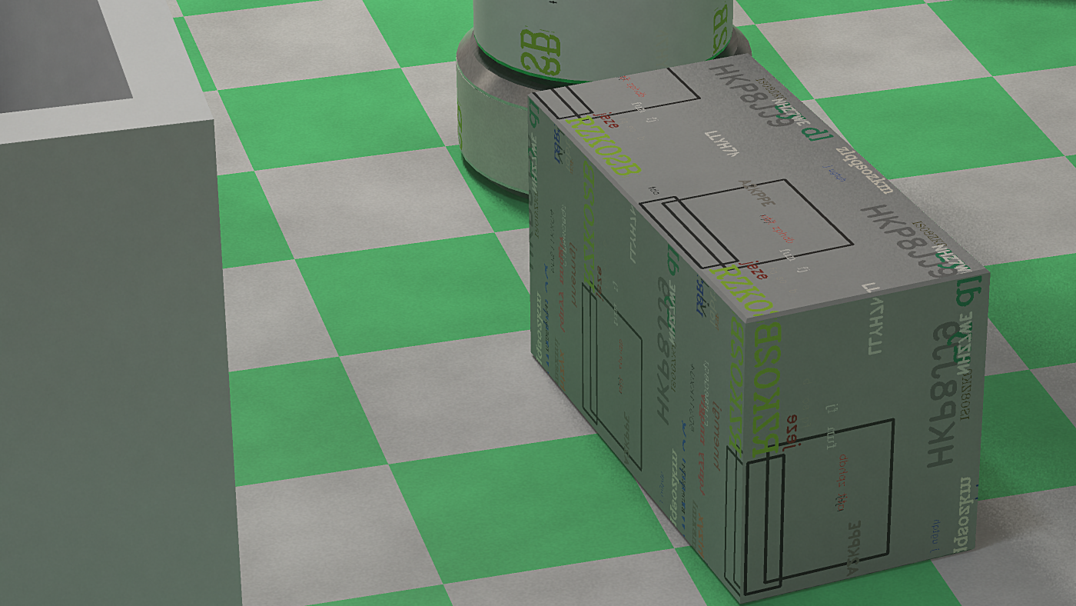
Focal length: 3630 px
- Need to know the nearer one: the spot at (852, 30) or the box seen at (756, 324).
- The box seen at (756, 324)
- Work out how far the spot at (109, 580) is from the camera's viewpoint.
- 727 mm
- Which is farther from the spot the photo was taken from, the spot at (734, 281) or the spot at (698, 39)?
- The spot at (698, 39)
